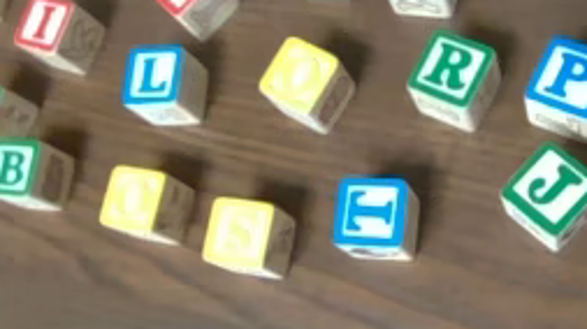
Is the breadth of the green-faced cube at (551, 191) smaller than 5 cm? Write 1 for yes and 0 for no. 1
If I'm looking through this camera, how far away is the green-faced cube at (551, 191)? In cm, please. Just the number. 30.3
